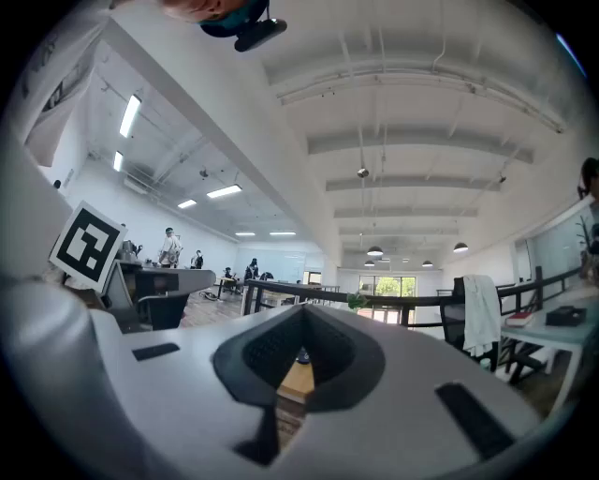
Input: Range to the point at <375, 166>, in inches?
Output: Approximately 112 in.
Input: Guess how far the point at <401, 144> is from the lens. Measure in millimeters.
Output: Looks like 1947 mm.
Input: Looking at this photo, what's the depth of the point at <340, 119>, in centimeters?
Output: Looks like 195 cm.
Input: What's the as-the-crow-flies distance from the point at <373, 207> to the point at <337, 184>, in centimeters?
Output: Roughly 168 cm.
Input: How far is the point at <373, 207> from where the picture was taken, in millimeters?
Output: 4444 mm.
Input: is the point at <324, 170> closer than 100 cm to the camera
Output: Nope.
